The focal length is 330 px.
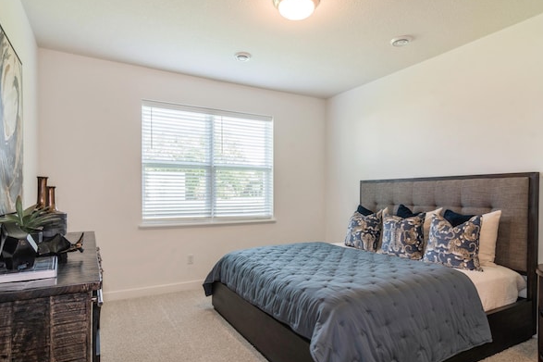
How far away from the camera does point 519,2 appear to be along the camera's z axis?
7.94 ft

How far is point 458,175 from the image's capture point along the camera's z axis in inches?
126

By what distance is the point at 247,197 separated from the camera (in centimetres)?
452

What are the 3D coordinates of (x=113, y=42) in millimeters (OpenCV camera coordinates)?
(-1497, -1314, 3205)

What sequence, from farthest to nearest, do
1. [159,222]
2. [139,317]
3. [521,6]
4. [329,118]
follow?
[329,118], [159,222], [139,317], [521,6]

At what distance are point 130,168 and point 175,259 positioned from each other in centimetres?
119

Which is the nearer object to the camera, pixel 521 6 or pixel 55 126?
pixel 521 6

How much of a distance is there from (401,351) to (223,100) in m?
3.46

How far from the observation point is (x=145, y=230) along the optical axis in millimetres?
3841

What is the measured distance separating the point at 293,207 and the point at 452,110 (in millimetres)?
2410

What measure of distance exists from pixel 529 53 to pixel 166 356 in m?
3.71

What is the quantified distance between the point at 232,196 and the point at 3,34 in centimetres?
289

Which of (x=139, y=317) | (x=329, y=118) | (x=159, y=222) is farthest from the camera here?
(x=329, y=118)

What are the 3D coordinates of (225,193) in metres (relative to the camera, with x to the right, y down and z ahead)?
(-0.60, 0.17, 4.36)

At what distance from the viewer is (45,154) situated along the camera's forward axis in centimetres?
342

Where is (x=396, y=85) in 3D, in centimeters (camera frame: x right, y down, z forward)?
(147, -112, 389)

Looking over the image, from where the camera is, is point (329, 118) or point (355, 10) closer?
point (355, 10)

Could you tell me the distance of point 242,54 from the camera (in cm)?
341

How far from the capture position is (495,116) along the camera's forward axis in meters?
2.92

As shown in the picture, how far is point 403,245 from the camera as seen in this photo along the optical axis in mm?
3013

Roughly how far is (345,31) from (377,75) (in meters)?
1.28

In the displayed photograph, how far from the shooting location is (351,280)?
214 cm

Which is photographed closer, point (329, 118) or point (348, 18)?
point (348, 18)
